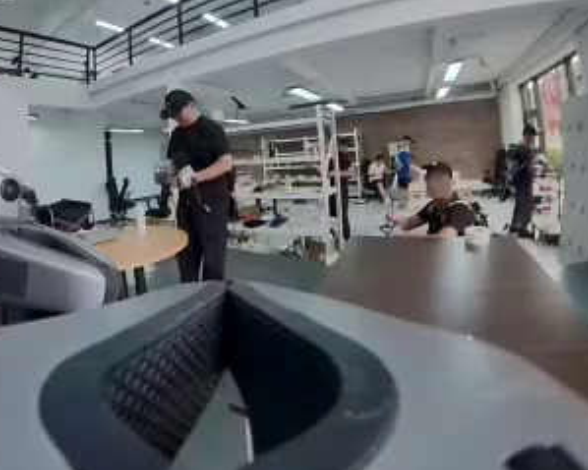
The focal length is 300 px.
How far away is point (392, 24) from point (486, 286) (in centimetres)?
253.7

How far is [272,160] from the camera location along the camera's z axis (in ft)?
11.00

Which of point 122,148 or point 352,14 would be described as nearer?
point 352,14

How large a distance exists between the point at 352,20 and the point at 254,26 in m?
1.12

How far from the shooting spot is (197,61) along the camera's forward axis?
3.23 metres

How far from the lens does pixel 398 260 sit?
1287mm

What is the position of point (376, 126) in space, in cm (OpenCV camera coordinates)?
(205.8, -247.5, 682.1)

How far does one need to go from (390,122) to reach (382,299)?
669.9 centimetres

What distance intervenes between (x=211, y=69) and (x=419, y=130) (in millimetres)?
5211

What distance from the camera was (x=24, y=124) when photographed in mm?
2431

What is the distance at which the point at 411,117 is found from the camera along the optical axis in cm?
651.4

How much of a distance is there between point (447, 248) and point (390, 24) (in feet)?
7.40

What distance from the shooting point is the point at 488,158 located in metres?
6.22

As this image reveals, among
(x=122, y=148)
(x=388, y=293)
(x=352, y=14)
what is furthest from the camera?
(x=122, y=148)

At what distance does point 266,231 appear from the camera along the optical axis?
3650 mm

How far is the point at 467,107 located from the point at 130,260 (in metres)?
7.24

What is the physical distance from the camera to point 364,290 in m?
1.06

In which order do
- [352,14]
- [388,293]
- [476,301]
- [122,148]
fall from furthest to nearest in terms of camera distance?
[122,148]
[352,14]
[388,293]
[476,301]

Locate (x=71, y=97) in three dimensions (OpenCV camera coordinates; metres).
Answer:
(-4.024, -2.299, 3.975)

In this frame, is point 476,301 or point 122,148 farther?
point 122,148

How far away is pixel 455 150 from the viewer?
642.5cm

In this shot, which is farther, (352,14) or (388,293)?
(352,14)

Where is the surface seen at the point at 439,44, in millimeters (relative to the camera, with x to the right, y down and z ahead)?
(2100, -2371, 3354)
